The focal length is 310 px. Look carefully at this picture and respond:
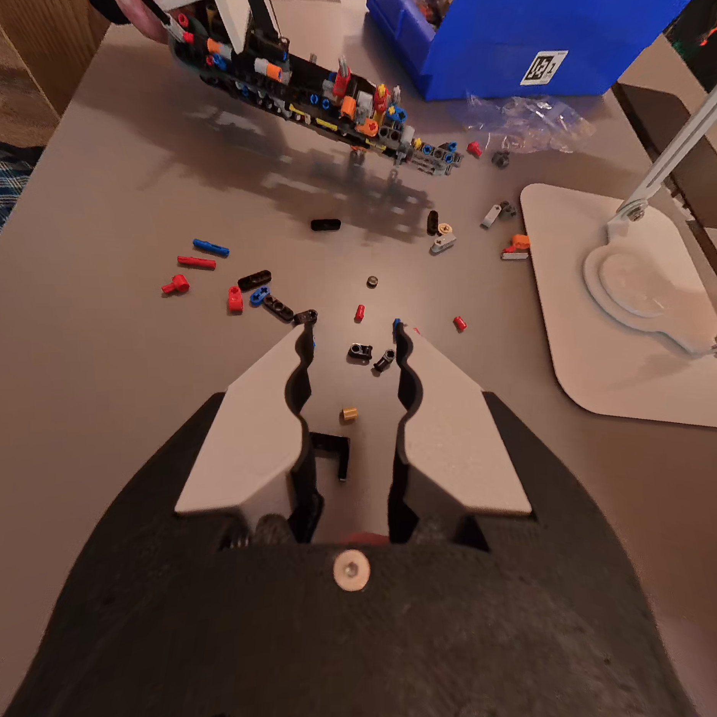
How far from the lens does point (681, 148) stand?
22.7 centimetres

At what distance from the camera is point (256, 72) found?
203mm

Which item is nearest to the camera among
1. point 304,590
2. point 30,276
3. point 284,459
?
point 304,590

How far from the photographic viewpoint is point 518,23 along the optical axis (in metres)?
0.283

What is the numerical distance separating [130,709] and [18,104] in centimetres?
201.6

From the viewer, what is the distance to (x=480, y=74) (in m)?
0.319

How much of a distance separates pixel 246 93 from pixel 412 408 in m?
0.260

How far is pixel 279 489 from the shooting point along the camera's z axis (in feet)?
0.221

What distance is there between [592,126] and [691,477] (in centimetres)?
38.2

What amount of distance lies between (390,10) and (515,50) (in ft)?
0.440

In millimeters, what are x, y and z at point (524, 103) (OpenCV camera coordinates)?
(178, -275, 333)

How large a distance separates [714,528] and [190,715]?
30.5 centimetres

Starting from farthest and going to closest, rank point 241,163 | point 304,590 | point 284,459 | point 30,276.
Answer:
1. point 241,163
2. point 30,276
3. point 284,459
4. point 304,590

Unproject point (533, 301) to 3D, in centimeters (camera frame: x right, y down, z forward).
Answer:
(14.0, -4.6, 25.0)

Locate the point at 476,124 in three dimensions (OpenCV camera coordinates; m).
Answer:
(0.123, -0.245, 0.324)

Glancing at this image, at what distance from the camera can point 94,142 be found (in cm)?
23.5

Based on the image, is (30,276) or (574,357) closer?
(30,276)

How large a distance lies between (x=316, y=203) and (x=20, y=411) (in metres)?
0.228

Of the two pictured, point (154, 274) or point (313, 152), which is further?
point (313, 152)

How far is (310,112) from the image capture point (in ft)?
0.697

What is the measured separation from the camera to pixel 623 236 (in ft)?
0.940

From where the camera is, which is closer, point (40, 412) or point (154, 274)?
point (40, 412)

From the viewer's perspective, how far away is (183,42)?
0.198m
